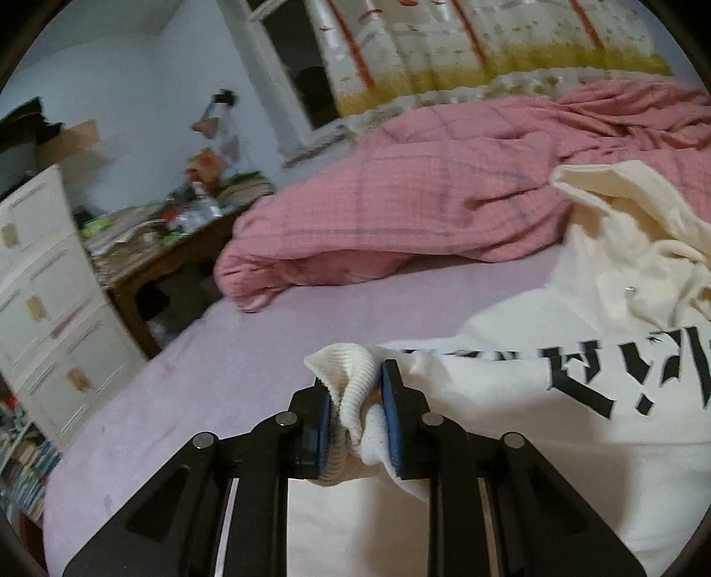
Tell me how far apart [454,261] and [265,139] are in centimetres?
124.3

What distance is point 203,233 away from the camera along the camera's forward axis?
1018mm

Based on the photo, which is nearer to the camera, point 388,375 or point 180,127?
point 388,375

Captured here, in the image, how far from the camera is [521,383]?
0.401ft

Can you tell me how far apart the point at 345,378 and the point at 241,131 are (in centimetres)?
155.1

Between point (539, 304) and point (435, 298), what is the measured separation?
136 millimetres

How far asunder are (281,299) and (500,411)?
43.4cm

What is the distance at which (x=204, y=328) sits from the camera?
1.723 ft

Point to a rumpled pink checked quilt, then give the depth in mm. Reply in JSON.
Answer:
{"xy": [422, 190], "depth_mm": 326}

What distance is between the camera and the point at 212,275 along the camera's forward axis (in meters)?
1.329

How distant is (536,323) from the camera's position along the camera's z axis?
0.178 meters

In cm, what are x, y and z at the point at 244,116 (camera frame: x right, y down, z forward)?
(-58.4, -95.5, 113.2)

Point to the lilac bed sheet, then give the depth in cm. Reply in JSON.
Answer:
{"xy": [213, 382], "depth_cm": 32.0}

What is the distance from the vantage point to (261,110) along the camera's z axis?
1081 millimetres

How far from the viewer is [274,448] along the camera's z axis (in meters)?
0.064

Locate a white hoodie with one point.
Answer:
[580, 485]

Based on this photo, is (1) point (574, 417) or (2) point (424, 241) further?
(2) point (424, 241)

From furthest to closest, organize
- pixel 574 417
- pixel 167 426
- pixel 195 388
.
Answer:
pixel 195 388, pixel 167 426, pixel 574 417

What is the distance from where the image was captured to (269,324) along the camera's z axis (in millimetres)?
419

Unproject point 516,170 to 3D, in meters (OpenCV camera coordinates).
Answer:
(0.229, -0.178, 0.307)

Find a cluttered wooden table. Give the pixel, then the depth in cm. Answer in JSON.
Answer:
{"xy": [168, 240], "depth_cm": 94.2}
